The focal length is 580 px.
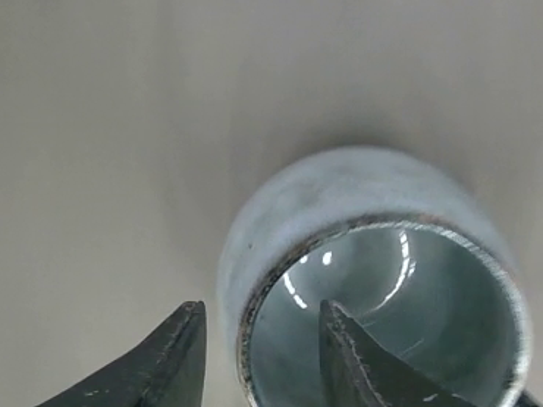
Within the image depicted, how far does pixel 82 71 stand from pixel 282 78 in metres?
0.08

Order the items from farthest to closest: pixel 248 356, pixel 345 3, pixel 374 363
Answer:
pixel 345 3, pixel 248 356, pixel 374 363

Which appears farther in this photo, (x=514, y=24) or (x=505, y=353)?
(x=514, y=24)

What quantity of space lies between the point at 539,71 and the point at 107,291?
7.62 inches

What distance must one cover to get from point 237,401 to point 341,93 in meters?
0.14

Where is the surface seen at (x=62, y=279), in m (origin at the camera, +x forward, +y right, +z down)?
(0.241, -0.090, 0.033)

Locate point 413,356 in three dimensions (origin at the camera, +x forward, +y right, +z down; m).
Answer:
(0.205, 0.051, 0.055)

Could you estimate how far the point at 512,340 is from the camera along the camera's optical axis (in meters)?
0.16

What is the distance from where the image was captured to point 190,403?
0.12 meters

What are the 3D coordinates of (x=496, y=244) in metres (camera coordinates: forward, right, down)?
(0.156, 0.061, 0.011)

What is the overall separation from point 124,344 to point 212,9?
0.473 feet

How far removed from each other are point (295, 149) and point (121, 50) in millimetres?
76

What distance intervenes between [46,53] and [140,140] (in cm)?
4.7

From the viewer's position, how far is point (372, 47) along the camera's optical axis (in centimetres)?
22.0

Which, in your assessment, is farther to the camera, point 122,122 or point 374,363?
point 122,122

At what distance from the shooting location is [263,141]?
0.747 feet

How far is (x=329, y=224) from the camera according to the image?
5.86 inches

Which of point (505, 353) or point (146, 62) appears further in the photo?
point (146, 62)

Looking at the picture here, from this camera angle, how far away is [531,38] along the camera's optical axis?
0.22m

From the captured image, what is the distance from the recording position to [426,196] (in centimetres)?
15.6

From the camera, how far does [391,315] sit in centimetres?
23.5

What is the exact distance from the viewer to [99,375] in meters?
0.09

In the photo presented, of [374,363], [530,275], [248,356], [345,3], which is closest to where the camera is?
[374,363]
